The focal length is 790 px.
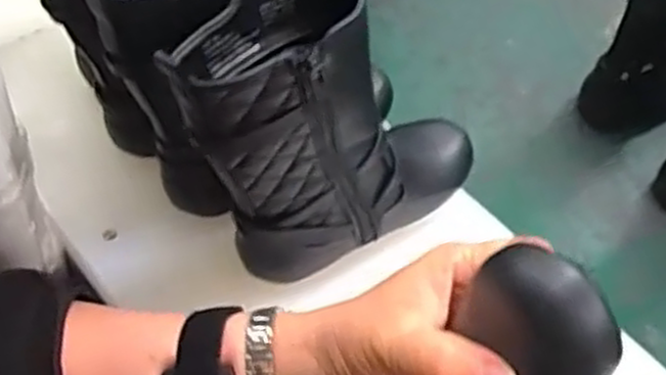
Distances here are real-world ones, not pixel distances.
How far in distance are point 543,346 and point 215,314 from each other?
6.64 inches

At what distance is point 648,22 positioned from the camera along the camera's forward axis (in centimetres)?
59.2

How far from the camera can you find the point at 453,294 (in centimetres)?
34.7

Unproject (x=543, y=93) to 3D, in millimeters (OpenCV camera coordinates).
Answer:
(191, -86, 715)

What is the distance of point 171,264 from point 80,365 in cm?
14.5

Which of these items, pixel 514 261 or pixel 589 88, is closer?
pixel 514 261

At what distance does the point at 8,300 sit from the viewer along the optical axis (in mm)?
377

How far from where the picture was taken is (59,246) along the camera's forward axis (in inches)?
20.78

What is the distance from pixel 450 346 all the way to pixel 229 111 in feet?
0.487

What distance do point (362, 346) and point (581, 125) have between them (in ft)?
1.412

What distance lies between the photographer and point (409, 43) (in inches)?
28.40

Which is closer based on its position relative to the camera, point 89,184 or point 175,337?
point 175,337

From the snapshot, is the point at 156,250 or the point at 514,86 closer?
the point at 156,250

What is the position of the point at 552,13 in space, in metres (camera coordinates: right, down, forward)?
(0.221, -0.175, 0.789)

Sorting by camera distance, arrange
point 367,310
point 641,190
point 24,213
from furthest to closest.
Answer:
point 641,190 → point 24,213 → point 367,310

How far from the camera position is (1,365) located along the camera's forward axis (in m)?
0.368

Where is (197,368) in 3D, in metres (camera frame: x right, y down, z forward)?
(-0.061, 0.082, 0.365)

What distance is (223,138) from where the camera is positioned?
379 millimetres

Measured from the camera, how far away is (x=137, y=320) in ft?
1.261

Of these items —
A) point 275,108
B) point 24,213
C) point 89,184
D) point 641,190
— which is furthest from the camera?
point 641,190

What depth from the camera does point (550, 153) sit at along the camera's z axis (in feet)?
2.203

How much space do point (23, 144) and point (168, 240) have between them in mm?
109

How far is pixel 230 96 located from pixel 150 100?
0.096m
